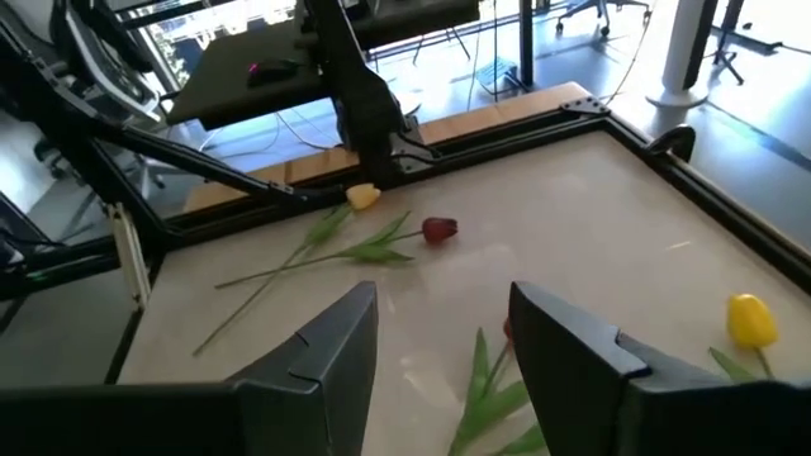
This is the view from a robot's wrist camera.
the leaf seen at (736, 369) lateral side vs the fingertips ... right
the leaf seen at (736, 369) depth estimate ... 34.8 centimetres
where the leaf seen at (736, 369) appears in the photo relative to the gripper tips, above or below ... below
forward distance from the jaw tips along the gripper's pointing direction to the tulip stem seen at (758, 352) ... 20.0 centimetres
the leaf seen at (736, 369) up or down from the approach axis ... down
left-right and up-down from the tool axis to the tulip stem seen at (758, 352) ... right by 29.1 centimetres, then down by 17.1 centimetres
